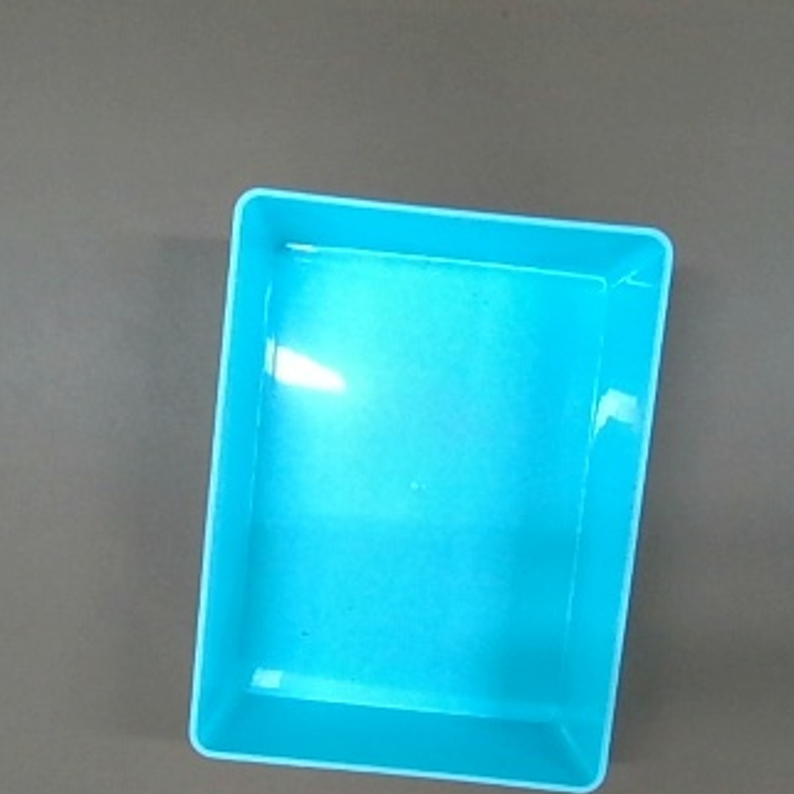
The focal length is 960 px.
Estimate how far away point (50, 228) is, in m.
0.619
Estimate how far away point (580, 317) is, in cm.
62.7
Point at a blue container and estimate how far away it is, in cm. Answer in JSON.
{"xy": [424, 503], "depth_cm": 63.9}
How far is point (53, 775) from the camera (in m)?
0.656
